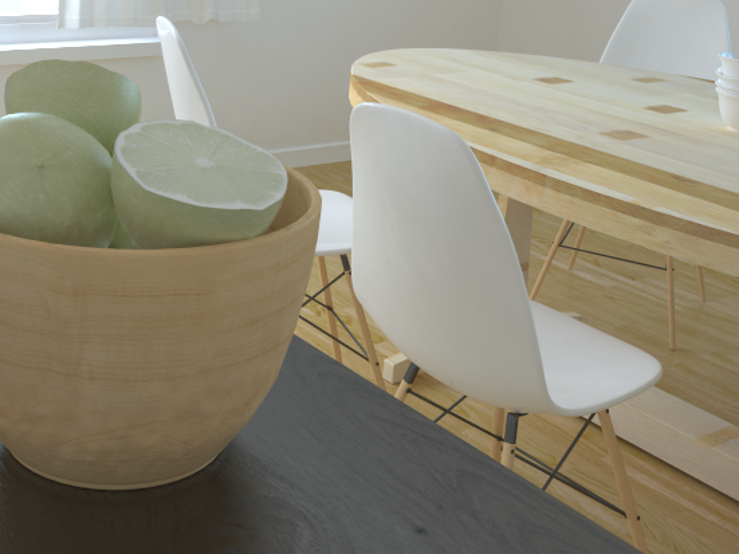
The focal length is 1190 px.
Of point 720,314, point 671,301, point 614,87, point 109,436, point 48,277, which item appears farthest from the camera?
point 720,314

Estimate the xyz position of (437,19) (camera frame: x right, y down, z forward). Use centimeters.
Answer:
(29, -108, 494)

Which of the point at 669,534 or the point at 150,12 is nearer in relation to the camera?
the point at 669,534

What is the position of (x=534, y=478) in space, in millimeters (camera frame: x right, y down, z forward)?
(339, 412, 2616)

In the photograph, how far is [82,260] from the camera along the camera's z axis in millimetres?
513

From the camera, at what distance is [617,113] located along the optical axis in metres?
2.65

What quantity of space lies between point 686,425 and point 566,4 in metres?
2.62

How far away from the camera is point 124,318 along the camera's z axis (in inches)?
20.8

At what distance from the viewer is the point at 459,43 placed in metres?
5.06

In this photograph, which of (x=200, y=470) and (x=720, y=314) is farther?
(x=720, y=314)

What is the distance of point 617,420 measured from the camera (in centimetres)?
280

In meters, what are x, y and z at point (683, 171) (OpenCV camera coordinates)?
(0.57, -0.20, 2.22)

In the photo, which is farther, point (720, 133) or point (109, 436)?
point (720, 133)

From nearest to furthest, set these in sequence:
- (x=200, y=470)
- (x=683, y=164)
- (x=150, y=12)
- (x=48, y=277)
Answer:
(x=48, y=277)
(x=200, y=470)
(x=683, y=164)
(x=150, y=12)

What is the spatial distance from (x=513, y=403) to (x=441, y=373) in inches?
5.2

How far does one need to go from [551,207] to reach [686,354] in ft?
4.40

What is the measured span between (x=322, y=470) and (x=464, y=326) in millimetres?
1160

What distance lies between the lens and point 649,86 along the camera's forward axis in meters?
2.99

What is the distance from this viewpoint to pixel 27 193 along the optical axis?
54cm

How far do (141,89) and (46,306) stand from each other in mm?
3731

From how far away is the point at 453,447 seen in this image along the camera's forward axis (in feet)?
2.24

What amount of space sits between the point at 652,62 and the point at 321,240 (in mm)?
1538

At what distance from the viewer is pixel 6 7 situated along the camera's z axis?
380 centimetres
